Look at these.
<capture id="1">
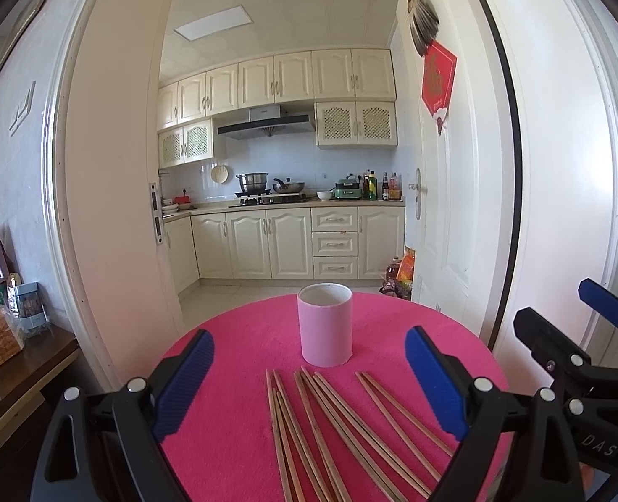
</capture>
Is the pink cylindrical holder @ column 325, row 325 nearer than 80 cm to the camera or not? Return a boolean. True
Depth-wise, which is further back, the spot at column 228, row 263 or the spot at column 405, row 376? The spot at column 228, row 263
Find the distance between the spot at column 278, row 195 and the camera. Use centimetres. Roughly 236 cm
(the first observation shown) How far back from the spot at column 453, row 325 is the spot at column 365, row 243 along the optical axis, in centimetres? Roughly 179 cm
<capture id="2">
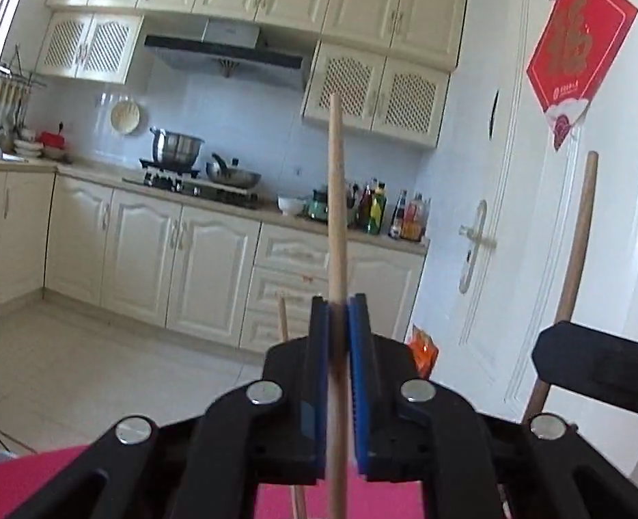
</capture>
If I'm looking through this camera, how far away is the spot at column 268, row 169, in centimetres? Roughly 239 cm
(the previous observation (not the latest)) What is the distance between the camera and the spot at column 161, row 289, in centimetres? Roughly 53 cm
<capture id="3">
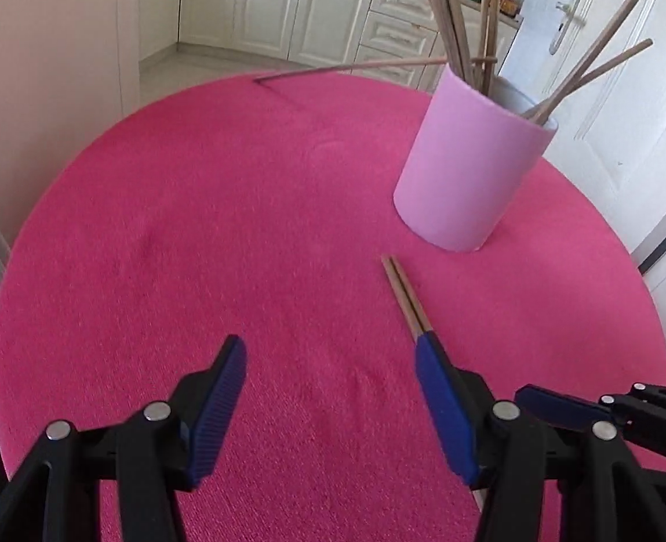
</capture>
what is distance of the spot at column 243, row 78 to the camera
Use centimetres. Roughly 32 cm
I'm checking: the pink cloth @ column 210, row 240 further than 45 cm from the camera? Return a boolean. False
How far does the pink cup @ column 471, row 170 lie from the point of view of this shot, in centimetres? Roughly 20 cm
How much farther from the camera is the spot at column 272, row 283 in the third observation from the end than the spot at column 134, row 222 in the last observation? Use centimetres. 223 cm
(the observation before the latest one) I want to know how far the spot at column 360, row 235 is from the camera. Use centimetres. Roughly 200 cm
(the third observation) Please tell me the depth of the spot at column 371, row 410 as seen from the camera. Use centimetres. Roughly 16 cm
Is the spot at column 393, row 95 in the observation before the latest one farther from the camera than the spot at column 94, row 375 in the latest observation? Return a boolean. True
